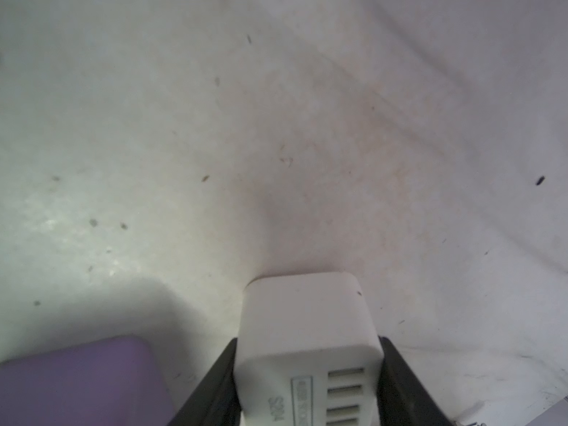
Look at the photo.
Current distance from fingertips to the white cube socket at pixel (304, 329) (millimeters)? About 23 millimeters straight-line.
